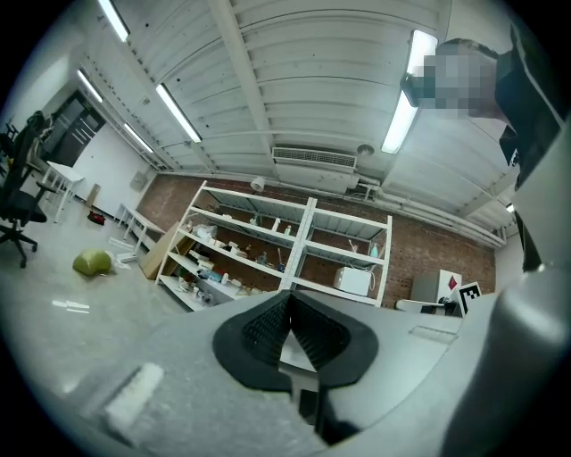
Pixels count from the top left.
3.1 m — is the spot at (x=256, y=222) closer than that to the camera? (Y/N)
Y
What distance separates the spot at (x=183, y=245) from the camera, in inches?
about 84.1 in
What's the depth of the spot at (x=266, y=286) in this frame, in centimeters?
about 193.2 cm
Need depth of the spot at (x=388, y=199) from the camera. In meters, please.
about 1.799 m
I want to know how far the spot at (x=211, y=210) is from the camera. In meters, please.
about 2.087 m
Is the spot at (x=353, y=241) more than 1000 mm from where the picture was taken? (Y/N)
Y
